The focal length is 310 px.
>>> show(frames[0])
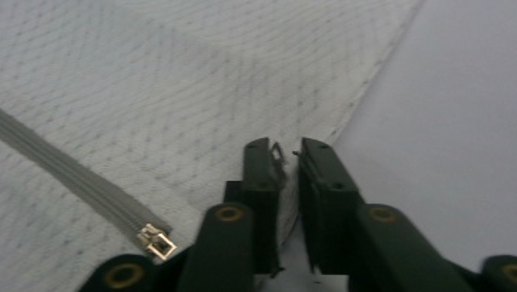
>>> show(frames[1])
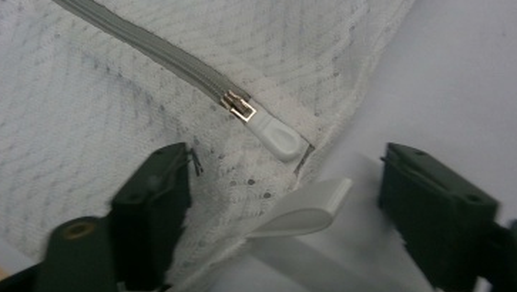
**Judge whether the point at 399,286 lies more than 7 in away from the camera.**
no

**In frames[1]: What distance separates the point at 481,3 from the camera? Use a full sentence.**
In camera coordinates, the point at 481,3 has a depth of 5.1 in.

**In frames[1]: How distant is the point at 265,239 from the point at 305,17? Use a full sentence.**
The actual distance between the point at 305,17 and the point at 265,239 is close to 3.5 in.

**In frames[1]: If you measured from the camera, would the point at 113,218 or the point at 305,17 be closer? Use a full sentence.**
Of the point at 113,218 and the point at 305,17, nearest the camera position is the point at 113,218.

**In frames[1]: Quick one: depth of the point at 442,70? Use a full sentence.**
In camera coordinates, the point at 442,70 has a depth of 4.8 in.

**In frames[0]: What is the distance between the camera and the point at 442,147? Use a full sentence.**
The point at 442,147 lies at roughly 4.6 in from the camera.

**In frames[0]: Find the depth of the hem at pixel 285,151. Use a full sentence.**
The camera is separated from the hem at pixel 285,151 by 4.0 in.

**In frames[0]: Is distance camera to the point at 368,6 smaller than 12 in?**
yes

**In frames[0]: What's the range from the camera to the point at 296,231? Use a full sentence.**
The distance between the camera and the point at 296,231 comes out to 3.6 in.

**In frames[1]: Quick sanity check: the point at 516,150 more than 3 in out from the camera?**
yes

